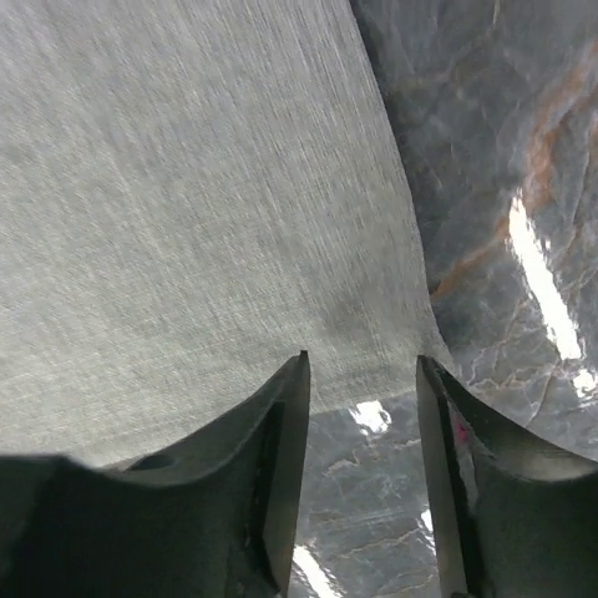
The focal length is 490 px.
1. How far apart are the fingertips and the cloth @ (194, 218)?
74 millimetres.
